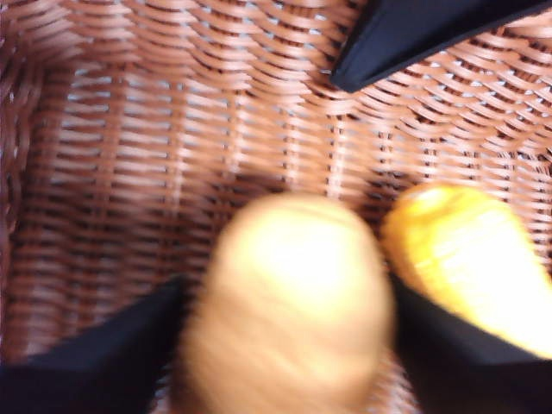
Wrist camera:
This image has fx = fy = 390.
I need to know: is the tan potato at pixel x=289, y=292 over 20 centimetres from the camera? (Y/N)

N.

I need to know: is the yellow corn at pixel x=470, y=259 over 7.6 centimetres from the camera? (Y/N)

Y.

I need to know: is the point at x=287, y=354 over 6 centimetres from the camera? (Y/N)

Y.

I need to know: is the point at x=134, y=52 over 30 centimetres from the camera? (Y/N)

N.

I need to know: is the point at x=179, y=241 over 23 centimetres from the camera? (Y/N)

N.

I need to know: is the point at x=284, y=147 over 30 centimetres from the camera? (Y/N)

N.

